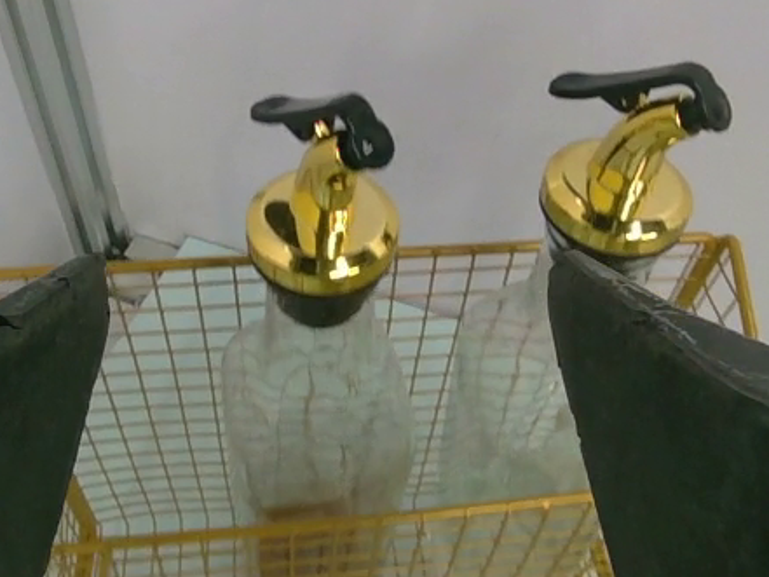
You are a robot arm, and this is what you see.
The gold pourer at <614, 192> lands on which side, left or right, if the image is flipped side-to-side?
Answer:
Left.
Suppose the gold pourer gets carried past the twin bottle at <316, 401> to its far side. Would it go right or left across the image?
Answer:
Left.
